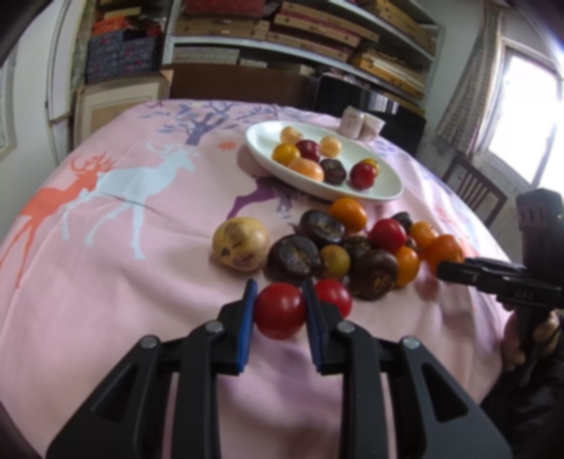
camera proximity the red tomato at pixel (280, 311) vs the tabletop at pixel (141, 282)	red tomato
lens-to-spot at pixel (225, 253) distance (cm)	14.5
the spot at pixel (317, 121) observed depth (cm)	61.5
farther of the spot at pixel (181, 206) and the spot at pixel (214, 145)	spot at pixel (214, 145)
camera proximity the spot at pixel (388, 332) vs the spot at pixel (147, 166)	spot at pixel (388, 332)
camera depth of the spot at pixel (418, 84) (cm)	113.5
